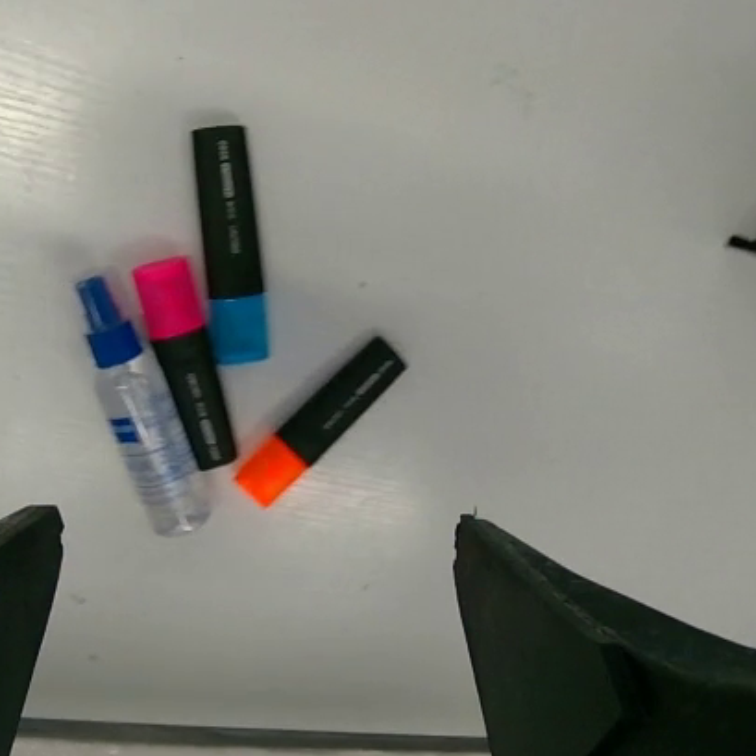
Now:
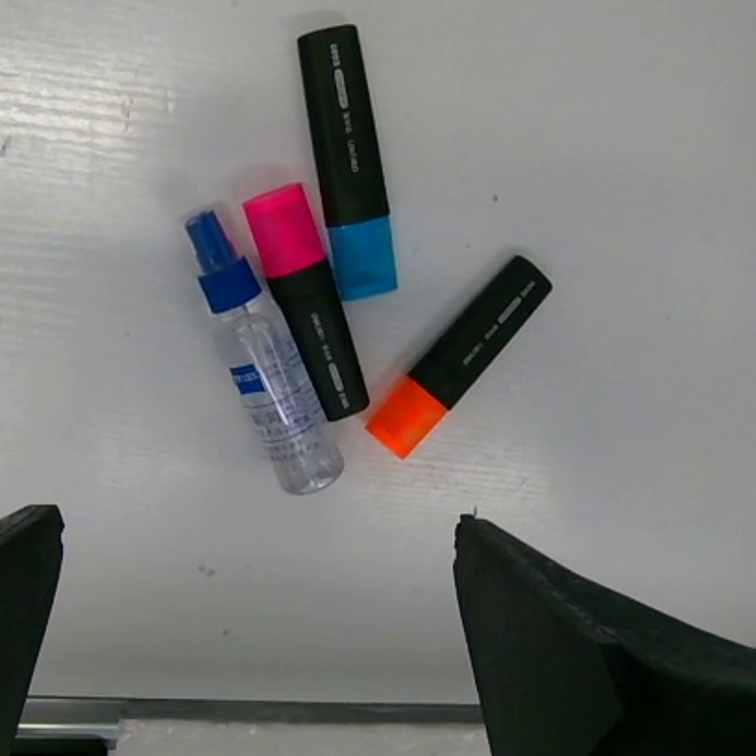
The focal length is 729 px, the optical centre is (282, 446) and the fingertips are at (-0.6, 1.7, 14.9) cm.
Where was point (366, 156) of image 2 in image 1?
[247, 240]
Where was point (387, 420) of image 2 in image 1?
[253, 473]
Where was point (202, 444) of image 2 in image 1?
[80, 485]
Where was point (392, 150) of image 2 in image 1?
[271, 238]
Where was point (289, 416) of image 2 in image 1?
[163, 464]
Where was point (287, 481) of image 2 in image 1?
[157, 523]
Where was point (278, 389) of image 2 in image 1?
[154, 439]
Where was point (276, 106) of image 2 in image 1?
[169, 188]
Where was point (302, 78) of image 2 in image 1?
[194, 166]
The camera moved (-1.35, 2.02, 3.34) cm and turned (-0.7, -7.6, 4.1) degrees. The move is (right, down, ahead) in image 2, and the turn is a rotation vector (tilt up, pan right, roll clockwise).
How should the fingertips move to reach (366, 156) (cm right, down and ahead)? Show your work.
Same point in image 1: (247, 240)
Lens distortion: small
Corrected for the turn = (247, 240) rotated by (0.7, 7.6, -4.1) degrees = (329, 230)
Disparity in y = 230 - 156 = 74 px
Pixels from centre = 230 - 446 = -216 px
Depth = (focal length * move down - pixels from centre * move ahead) / disparity = (729 * 2.02 - (-216) * 3.34) / 74 = (1472.58 - (-721.44)) / 74 = 2194.02 / 74 = 29.6 cm
Right of the camera = (x - centre x) * depth / focal length = (366 - 282) * 29.6 / 729 = 3.4 cm
Down from the camera = (y - centre y) * depth / focal length = (156 - 446) * 29.6 / 729 = -11.8 cm
Offset = (right, down, depth) - fingertips = (3.4, -11.8, 29.6) - (-0.6, 1.7, 14.9) = (4.0, -13.5, 14.7) cm
Would the fingertips close on that exact spot? no
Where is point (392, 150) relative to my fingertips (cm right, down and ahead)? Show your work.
Same point in image 1: (271, 238)
Lens distortion: small
Corrected for the turn = (271, 238) rotated by (0.7, 7.6, -4.1) degrees = (353, 225)
Disparity in y = 225 - 150 = 75 px
Pixels from centre = 225 - 446 = -221 px
Depth = (focal length * move down - pixels from centre * move ahead) / disparity = (729 * 2.02 - (-221) * 3.34) / 75 = (1472.58 - (-738.14)) / 75 = 2210.72 / 75 = 29.5 cm
Right of the camera = (x - centre x) * depth / focal length = (392 - 282) * 29.5 / 729 = 4.5 cm
Down from the camera = (y - centre y) * depth / focal length = (150 - 446) * 29.5 / 729 = -12.0 cm
Offset = (right, down, depth) - fingertips = (4.5, -12.0, 29.5) - (-0.6, 1.7, 14.9) = (5.1, -13.7, 14.6) cm
Would the fingertips close on that exact spot? no
